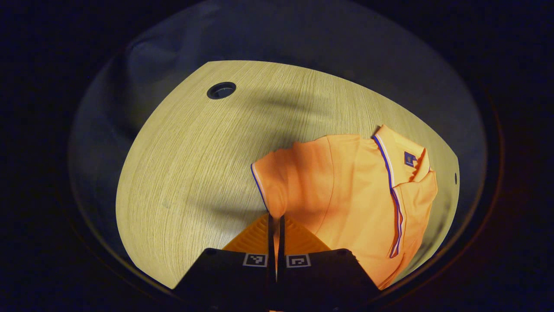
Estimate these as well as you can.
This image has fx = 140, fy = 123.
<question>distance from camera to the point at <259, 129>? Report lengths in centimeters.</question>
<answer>16.7</answer>
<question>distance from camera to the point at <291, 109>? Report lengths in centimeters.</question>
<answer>18.0</answer>
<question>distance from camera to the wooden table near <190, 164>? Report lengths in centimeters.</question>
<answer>14.8</answer>
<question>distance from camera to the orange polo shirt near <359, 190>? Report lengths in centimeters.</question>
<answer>14.5</answer>
